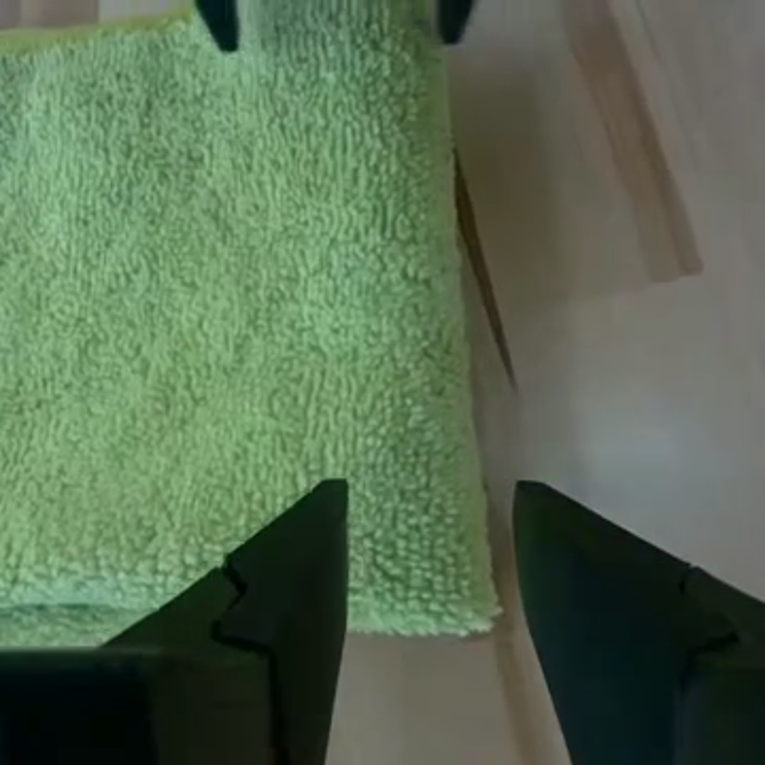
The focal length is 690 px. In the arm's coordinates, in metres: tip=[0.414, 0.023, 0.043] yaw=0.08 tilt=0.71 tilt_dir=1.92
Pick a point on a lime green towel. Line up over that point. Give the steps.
Lime green towel: pixel (158, 343)
Spot straight below the gripper: (445, 521)
Gap right in the picture: about -0.060 m
Gap up in the picture: about 0.039 m
Picture right, in the arm's axes = (cos(yaw), sin(yaw)) = (cos(0.08), sin(0.08)) = (0.997, 0.080)
Picture up, in the arm's axes = (-sin(yaw), cos(yaw)) = (-0.080, 0.997)
Move = gap right * picture right + gap up * picture up = -0.060 * (0.997, 0.080) + 0.039 * (-0.080, 0.997) = (-0.063, 0.034) m
New position = tip + move = (0.414, 0.023) + (-0.063, 0.034) = (0.351, 0.057) m
Distance to move = sqrt((-0.063)^2 + 0.034^2) = 0.072 m
Lined up before moving (within 0.02 m)? 0.072 >= 0.02, so no
